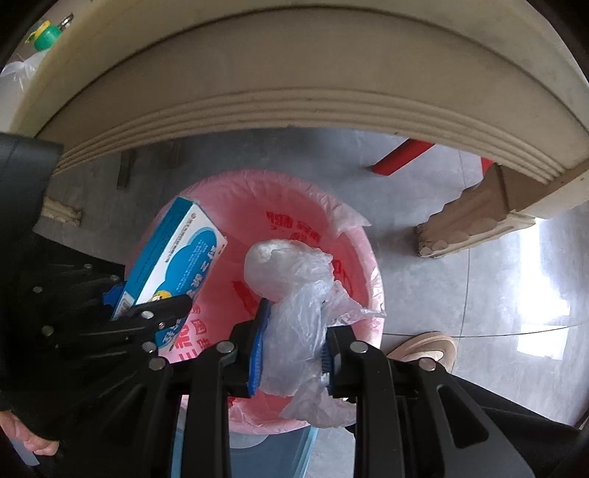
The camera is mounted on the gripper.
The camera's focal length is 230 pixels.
[request] Estimate the distance from the camera to the spot at [343, 126]. Report lengths in cm. Digits only.
[reply] 11.0
[request] How distant is the spot at [343, 126] from the spot at [405, 195]? Report lengths in cm. Digits only.
[reply] 40.5
[request] Out of the spot at [405, 195] and the spot at [456, 144], which one is the farther away?
[reply] spot at [405, 195]
[request] Verify: the spot at [313, 67] has smaller depth from the camera than the spot at [136, 118].
[reply] Yes.
[request] What distance is there between the spot at [456, 144] and the spot at [217, 239]? Report lengths in cm. Digits only.
[reply] 17.7
[request] how far between the spot at [140, 342] and the spot at [313, 67]
Report lengths in cm. Digits only.
[reply] 14.5
[request] Can you tell how far the spot at [217, 239] is from the camera? Report lengths in cm. Digits only.
[reply] 16.7
[request] How far from the camera would you say the spot at [140, 342] is? Report lengths in cm. Digits only.
[reply] 8.5
